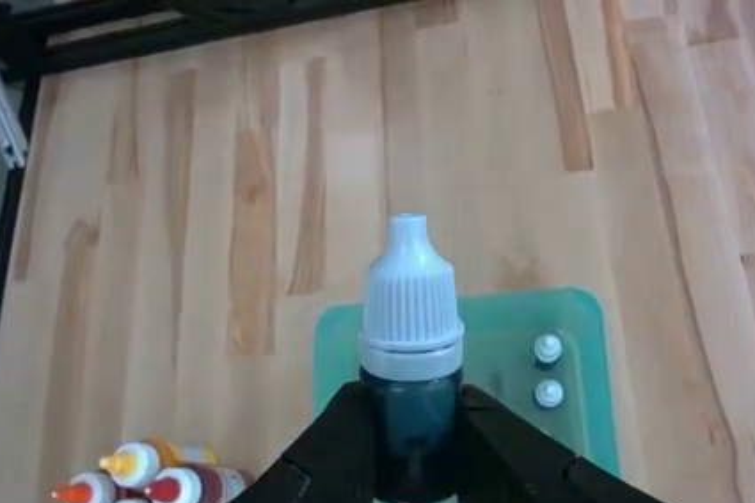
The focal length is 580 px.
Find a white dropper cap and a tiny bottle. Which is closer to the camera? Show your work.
White dropper cap: at (411, 317), depth ≈ 9.0 cm
Tiny bottle: at (189, 489), depth ≈ 35.3 cm
Comparison: 9.0 < 35.3
Answer: white dropper cap
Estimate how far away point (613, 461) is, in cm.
38.9
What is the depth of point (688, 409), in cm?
38.9
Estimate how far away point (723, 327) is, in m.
0.40
